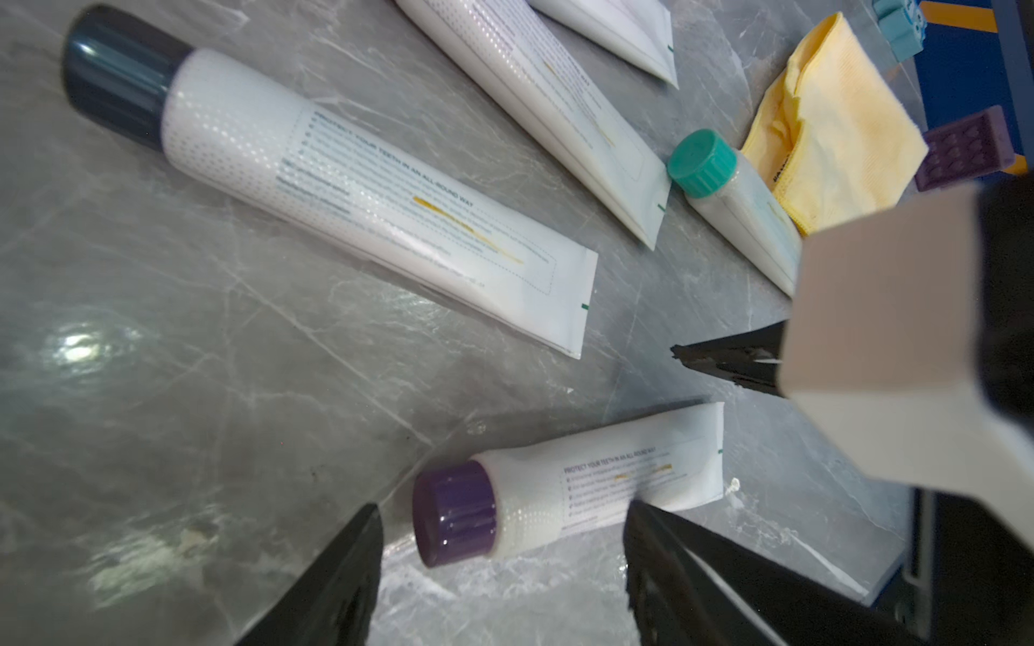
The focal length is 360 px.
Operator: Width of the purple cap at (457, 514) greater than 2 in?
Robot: No.
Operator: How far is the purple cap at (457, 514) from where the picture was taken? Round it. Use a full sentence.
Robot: The photo places the purple cap at (457, 514) at a depth of 4 in.
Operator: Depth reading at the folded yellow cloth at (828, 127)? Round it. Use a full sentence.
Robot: Along the camera's viewing axis, the folded yellow cloth at (828, 127) is 11 in out.
